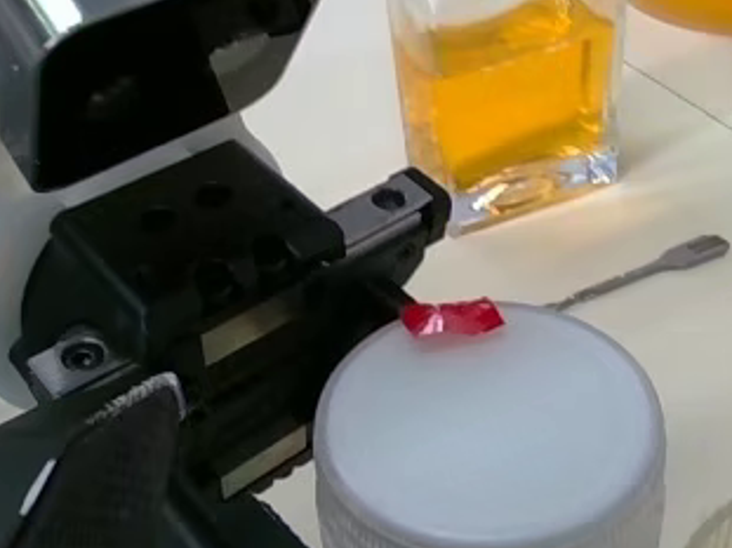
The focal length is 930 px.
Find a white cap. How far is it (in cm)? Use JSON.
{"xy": [490, 464], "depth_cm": 10.9}
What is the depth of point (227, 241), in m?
0.14
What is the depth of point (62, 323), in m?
0.14
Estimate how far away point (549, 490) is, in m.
0.10
